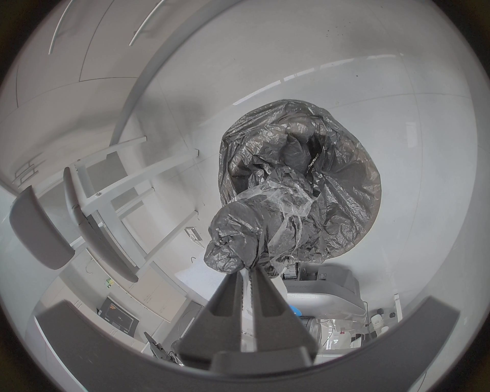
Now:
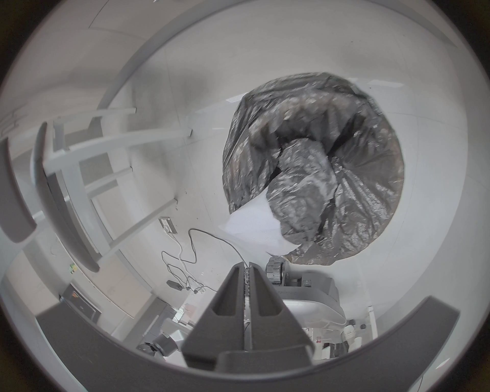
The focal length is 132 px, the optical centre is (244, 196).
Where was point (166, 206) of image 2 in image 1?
[189, 218]
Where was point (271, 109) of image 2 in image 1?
[242, 147]
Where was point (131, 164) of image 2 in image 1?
[152, 185]
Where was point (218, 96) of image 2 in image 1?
[214, 117]
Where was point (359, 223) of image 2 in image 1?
[343, 224]
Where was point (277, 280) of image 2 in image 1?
[293, 275]
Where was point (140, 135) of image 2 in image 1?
[155, 167]
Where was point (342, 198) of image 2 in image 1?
[324, 204]
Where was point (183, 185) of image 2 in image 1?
[201, 198]
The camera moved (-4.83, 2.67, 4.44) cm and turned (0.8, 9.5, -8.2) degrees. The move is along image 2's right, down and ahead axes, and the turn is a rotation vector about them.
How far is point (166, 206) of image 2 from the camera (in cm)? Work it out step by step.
In image 1: (189, 218)
Lens distortion: too large to triangulate
Depth by eye: about 53.4 cm
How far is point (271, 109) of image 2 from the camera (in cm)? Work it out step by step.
In image 1: (242, 147)
Lens distortion: too large to triangulate
Depth by eye: about 12.0 cm
